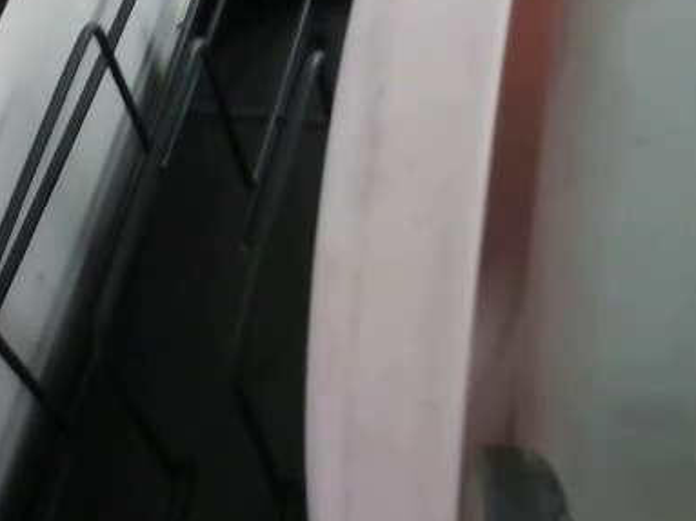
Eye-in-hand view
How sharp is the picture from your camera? Rather blurry and soft
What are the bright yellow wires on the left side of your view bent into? The wires on the left are black, not yellow, and they are bent into narrow loops.
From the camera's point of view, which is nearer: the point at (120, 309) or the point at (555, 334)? the point at (555, 334)
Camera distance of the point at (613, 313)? 129 millimeters
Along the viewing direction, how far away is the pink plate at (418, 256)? 128 millimeters
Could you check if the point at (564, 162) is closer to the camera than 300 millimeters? yep
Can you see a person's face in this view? No, there is no face in view.
